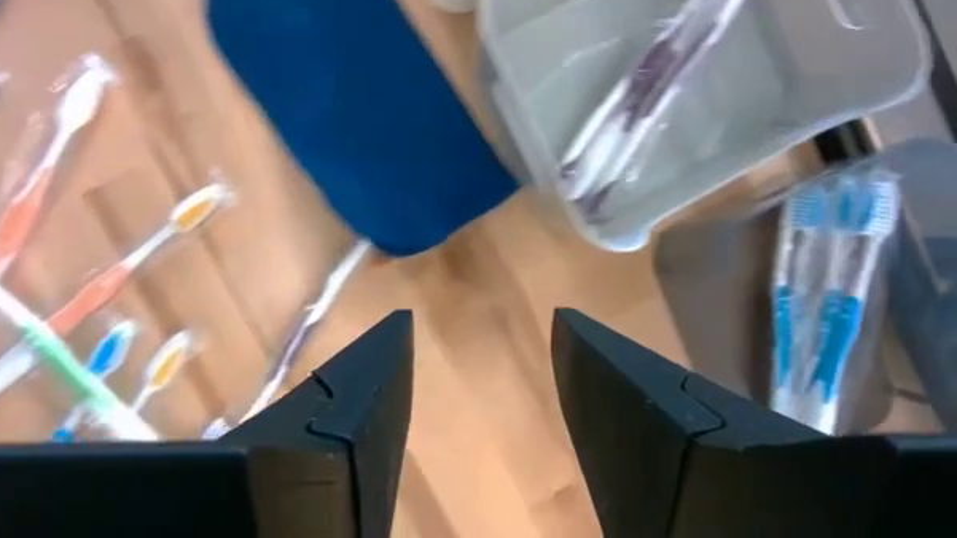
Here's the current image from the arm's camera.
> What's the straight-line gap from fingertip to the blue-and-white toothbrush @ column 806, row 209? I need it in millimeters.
279 millimeters.
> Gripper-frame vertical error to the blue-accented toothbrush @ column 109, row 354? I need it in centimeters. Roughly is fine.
The up/down offset of the blue-accented toothbrush @ column 109, row 354 from the tool axis, in the tool frame, is 9 centimeters down.
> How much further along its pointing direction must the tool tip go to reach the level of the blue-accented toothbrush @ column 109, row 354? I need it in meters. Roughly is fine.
It's 0.14 meters.
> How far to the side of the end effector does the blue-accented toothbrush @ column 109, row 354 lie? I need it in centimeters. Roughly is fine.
About 19 centimeters to the left.
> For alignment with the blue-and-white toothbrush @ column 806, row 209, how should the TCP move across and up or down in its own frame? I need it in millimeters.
It's 200 millimeters to the right and 29 millimeters down.
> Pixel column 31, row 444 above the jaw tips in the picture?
No.
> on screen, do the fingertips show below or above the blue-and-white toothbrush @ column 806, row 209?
The fingertips appear below the blue-and-white toothbrush @ column 806, row 209 in the camera image.
